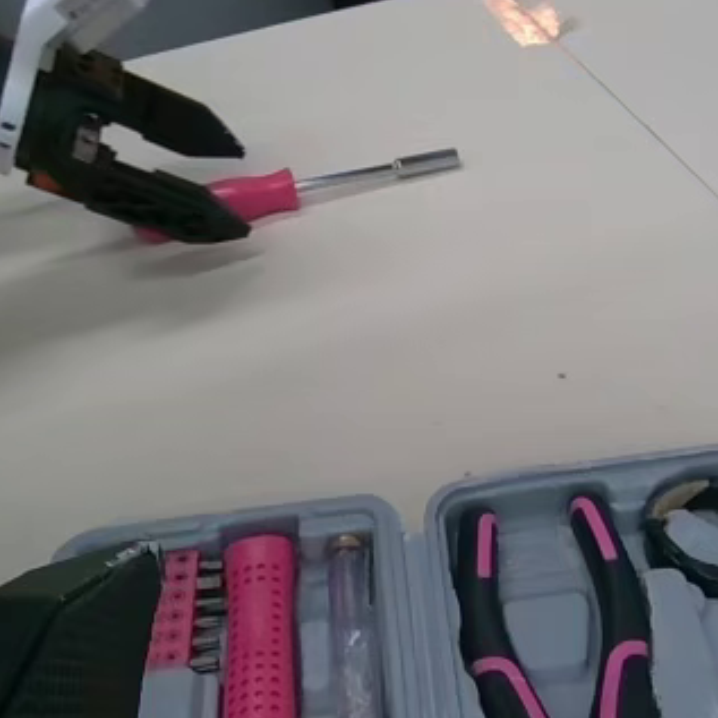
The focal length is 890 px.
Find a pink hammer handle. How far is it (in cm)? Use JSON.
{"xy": [261, 567], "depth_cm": 29.9}
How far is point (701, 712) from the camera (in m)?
0.255
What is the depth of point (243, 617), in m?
0.286
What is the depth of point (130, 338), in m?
0.424
